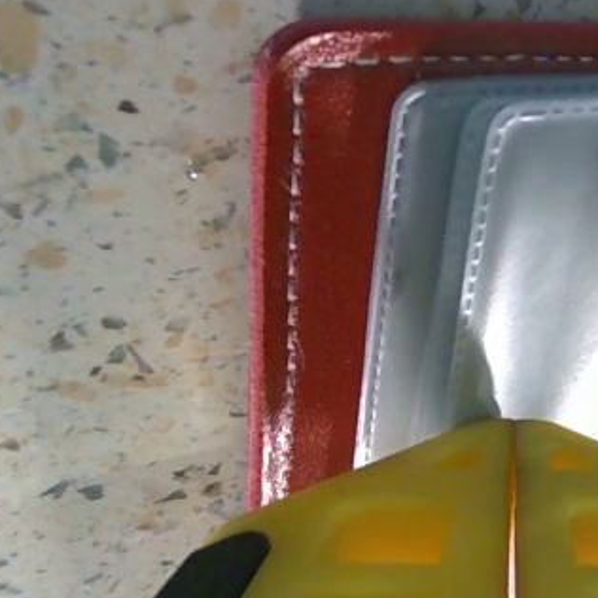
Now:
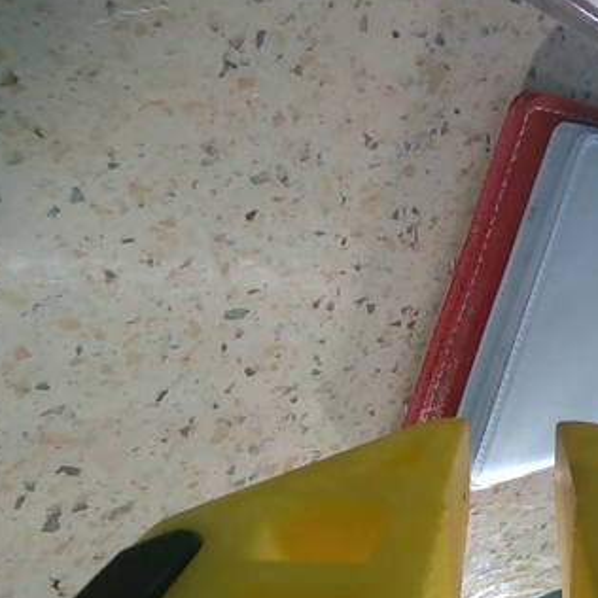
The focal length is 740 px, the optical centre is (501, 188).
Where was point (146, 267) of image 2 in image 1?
out of view
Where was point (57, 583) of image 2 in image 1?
out of view
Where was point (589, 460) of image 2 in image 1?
on the gripper
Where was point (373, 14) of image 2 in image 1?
out of view
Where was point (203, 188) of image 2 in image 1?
out of view
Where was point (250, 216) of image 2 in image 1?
out of view
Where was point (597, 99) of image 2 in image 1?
[553, 1]
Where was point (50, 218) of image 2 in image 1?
out of view
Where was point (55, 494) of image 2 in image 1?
out of view
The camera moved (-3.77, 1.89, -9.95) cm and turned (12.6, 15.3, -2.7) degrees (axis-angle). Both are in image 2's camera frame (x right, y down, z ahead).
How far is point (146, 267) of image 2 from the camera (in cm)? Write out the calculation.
Same point in image 1: out of view, so can't triangulate
Estimated depth ~ 12.4 cm
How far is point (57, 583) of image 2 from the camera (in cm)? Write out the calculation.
Same point in image 1: out of view, so can't triangulate
Estimated depth ~ 13.5 cm
